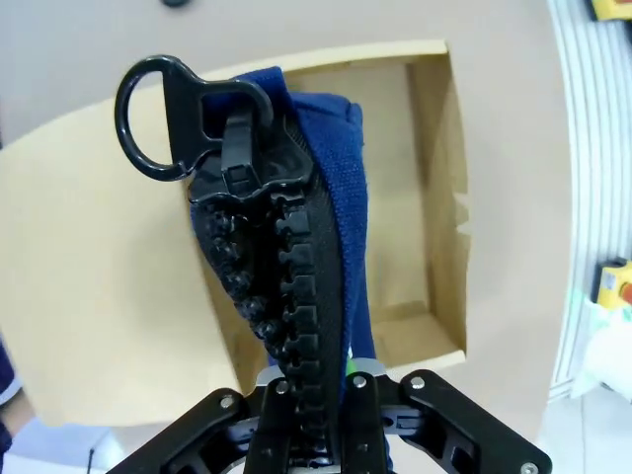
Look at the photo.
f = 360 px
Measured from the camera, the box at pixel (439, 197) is 28 centimetres away.
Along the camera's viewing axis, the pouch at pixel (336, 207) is 9 centimetres out.
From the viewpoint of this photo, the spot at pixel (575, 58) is 40 centimetres away.
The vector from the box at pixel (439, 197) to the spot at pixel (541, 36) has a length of 22 centimetres.
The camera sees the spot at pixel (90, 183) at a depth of 20 centimetres.
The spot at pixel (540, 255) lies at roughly 34 centimetres from the camera.
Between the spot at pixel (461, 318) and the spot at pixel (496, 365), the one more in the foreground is the spot at pixel (461, 318).
